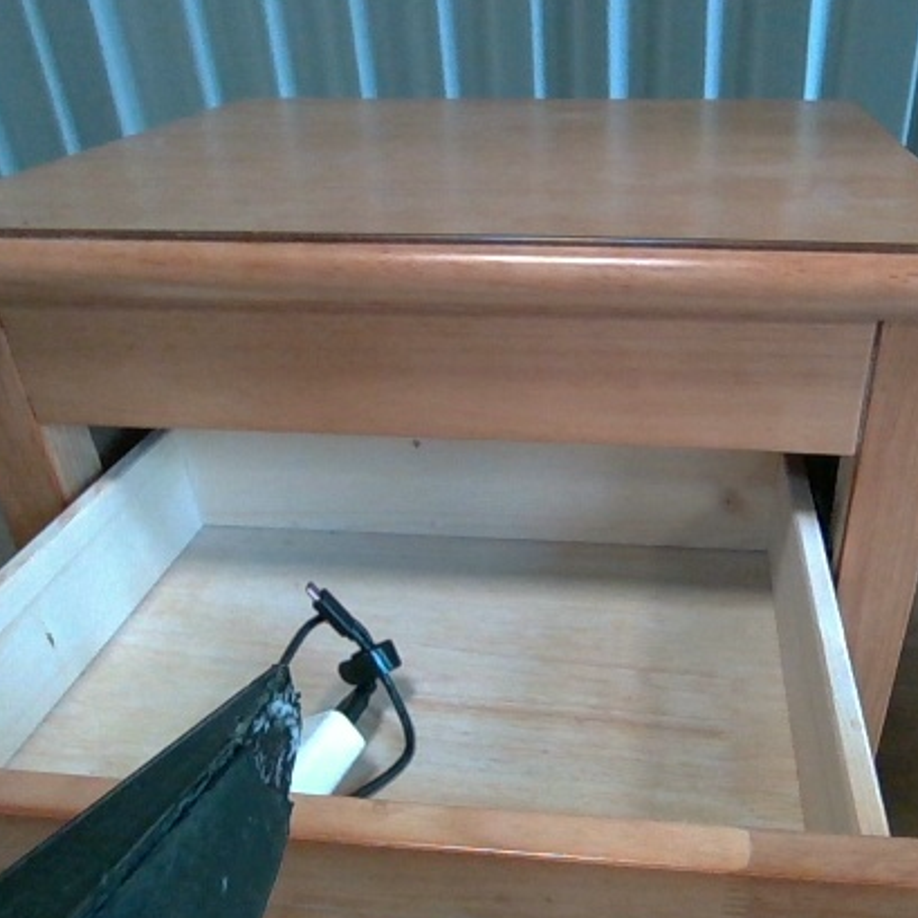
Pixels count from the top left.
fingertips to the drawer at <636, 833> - 140 mm
